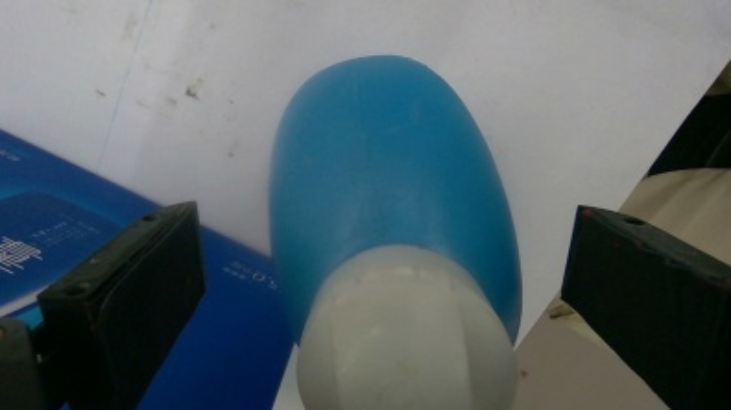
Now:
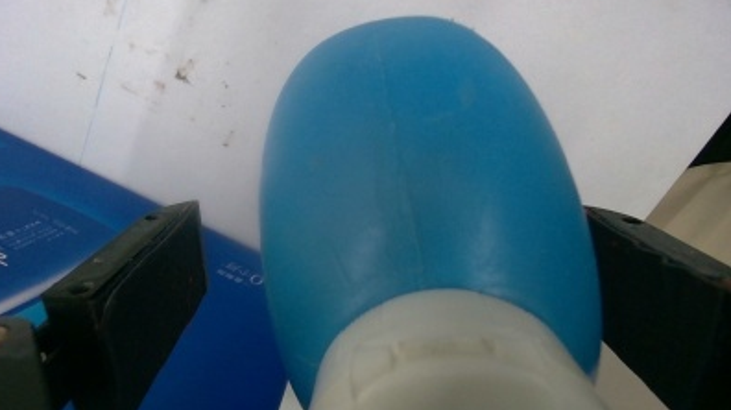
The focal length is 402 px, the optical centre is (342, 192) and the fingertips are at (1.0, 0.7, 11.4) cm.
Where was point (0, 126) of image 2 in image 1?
[27, 139]
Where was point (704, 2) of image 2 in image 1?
[652, 28]
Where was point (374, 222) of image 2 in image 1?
[351, 202]
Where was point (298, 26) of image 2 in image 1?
[296, 49]
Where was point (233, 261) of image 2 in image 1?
[236, 260]
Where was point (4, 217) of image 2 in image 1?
[36, 218]
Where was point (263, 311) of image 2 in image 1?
[266, 305]
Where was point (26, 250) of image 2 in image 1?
[57, 246]
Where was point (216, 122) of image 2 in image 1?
[222, 134]
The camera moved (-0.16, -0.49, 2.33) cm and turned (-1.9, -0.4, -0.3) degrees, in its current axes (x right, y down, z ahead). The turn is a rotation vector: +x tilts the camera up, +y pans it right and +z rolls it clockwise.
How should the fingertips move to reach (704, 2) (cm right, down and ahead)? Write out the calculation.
Match in image 1: (652, 28)
Lens distortion: small
Corrected for the turn = (652, 28) rotated by (1.9, 0.4, 0.3) degrees = (662, 13)
Disparity in x = 662 - 704 = -42 px
Pixels from centre = 662 - 342 = 320 px
Depth = (focal length * move right - pixels from centre * move ahead) / disparity = (402 * (-0.16) - 320 * 2.33) / (-42) = (-64.32 - 745.6) / (-42) = -809.92 / (-42) = 19.3 cm
Right of the camera = (x - centre x) * depth / focal length = (704 - 342) * 19.3 / 402 = 17.4 cm
Down from the camera = (y - centre y) * depth / focal length = (2 - 192) * 19.3 / 402 = -9.1 cm
Offset = (right, down, depth) - fingertips = (17.4, -9.1, 19.3) - (1.0, 0.7, 11.4) = (16.4, -9.8, 7.9) cm
Would closing now pinch that exact spot? no
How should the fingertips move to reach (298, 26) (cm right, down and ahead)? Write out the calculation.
Match in image 1: (296, 49)
Lens distortion: small
Corrected for the turn = (296, 49) rotated by (1.9, 0.4, 0.3) degrees = (299, 34)
Disparity in y = 34 - 26 = 8 px, too small to triangulate
Depth by eye ≈ 21.4 cm
Right of the camera = (x - centre x) * depth / focal length = (298 - 342) * 21.4 / 402 = -2.3 cm
Down from the camera = (y - centre y) * depth / focal length = (26 - 192) * 21.4 / 402 = -8.8 cm
Offset = (right, down, depth) - fingertips = (-2.3, -8.8, 21.4) - (1.0, 0.7, 11.4) = (-3.3, -9.5, 10.0) cm
Would closing now pinch that exact spot? no
